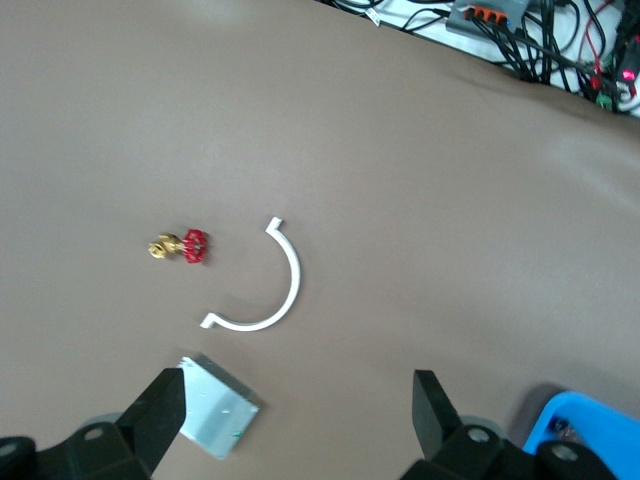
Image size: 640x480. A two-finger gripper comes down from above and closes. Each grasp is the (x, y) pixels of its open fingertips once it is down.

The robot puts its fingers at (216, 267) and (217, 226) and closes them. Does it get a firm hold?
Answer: No

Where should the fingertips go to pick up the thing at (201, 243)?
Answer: [[180, 246], [214, 246]]

